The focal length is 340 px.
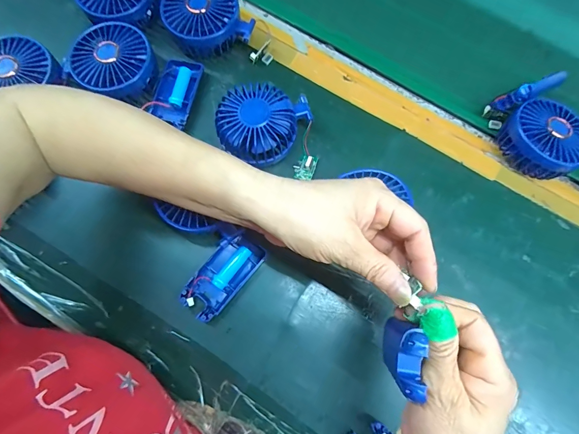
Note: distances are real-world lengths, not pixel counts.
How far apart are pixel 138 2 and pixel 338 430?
0.495 meters

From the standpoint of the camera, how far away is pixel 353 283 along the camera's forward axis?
35.4 centimetres

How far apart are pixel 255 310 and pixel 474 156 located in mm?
298

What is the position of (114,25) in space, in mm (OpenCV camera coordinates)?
(-189, -207, 370)

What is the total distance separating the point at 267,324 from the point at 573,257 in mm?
332

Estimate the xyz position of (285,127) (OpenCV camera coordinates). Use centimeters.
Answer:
(-0.4, -9.4, 36.2)

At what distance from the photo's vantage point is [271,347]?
1.124 ft

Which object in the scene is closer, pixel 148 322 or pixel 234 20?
pixel 148 322

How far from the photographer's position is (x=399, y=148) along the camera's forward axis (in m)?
0.392

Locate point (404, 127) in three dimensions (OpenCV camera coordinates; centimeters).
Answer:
(13.3, -10.3, 39.6)

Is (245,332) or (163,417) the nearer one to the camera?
(163,417)

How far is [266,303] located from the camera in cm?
35.1

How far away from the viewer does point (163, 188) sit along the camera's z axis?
25.7cm

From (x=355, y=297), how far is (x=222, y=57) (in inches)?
12.37

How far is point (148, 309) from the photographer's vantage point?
357 mm

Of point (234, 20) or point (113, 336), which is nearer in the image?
point (113, 336)

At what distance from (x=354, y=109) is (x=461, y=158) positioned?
134mm

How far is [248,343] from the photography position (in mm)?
343

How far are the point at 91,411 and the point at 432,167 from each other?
37.9 centimetres

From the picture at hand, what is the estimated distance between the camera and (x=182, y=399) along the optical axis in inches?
12.99

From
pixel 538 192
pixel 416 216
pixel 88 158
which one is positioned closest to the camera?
pixel 416 216

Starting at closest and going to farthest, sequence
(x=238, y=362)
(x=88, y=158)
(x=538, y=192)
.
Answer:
(x=88, y=158) < (x=238, y=362) < (x=538, y=192)

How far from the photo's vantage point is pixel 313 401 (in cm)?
33.1
